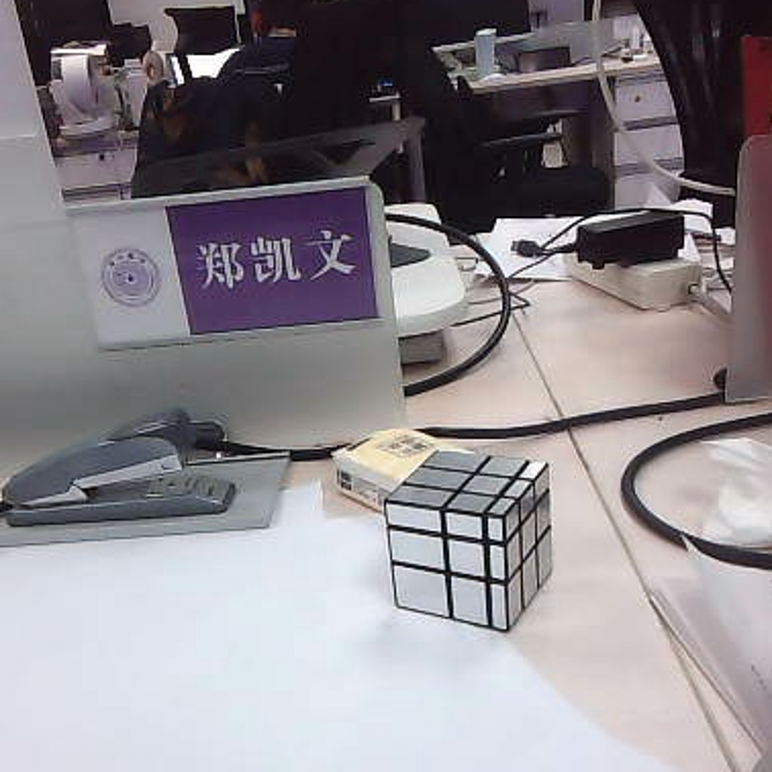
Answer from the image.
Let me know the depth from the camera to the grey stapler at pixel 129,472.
~54 centimeters

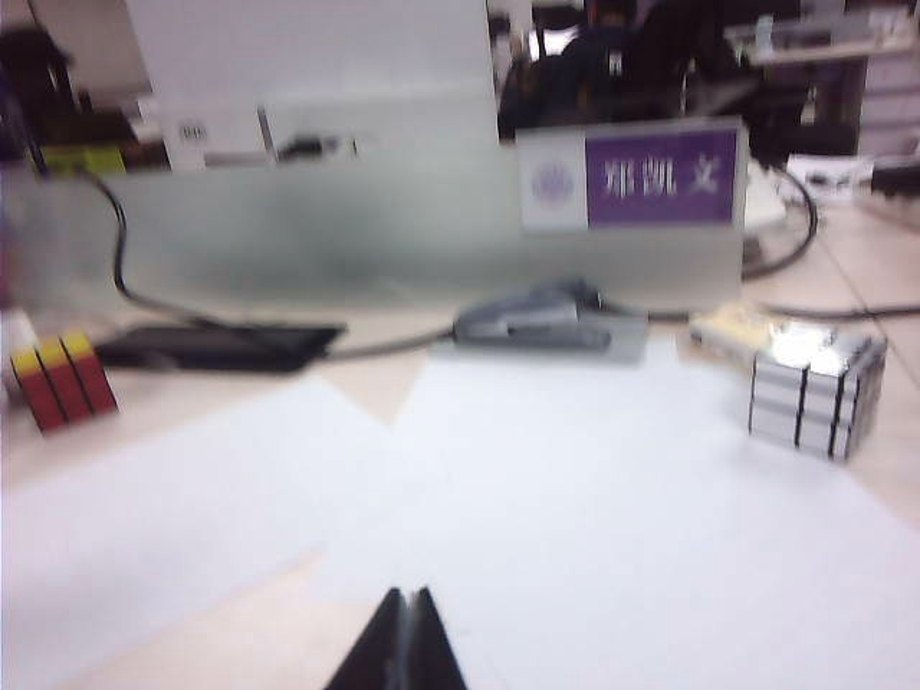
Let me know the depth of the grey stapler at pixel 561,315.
~54 centimeters

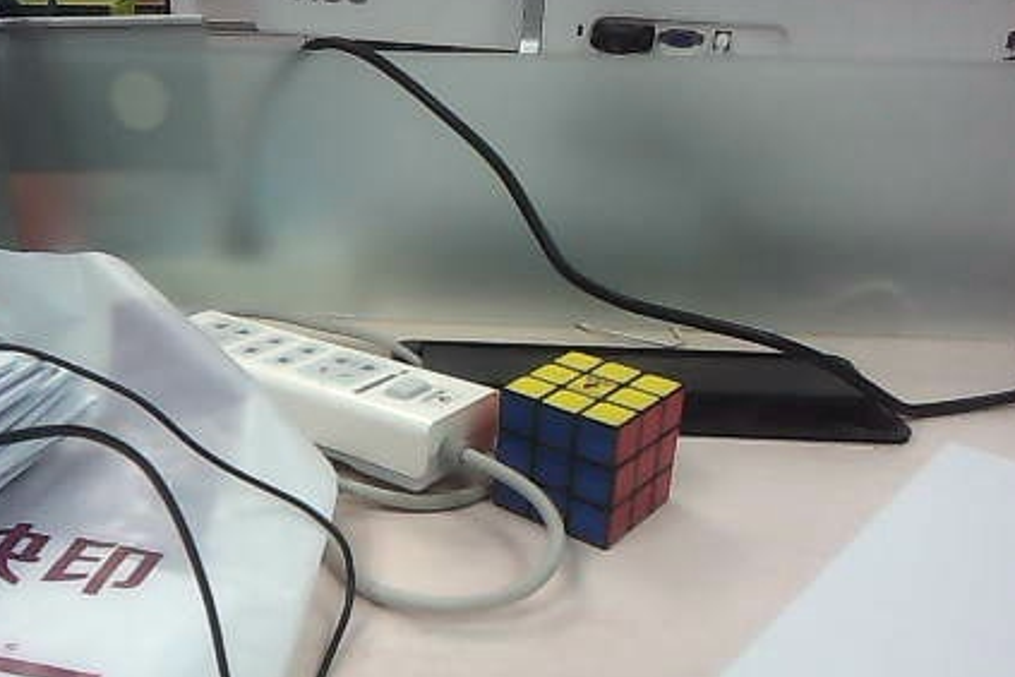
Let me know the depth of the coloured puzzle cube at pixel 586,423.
~44 centimeters

